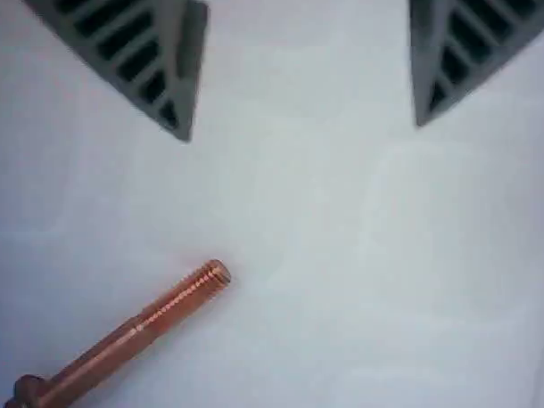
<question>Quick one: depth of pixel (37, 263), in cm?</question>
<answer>21.0 cm</answer>
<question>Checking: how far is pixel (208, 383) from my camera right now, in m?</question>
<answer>0.200 m</answer>
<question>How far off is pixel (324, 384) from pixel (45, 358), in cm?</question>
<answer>14.0 cm</answer>
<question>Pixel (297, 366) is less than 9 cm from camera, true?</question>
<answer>No</answer>
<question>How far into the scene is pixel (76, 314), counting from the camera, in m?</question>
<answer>0.206 m</answer>
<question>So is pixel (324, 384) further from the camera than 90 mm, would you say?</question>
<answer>Yes</answer>
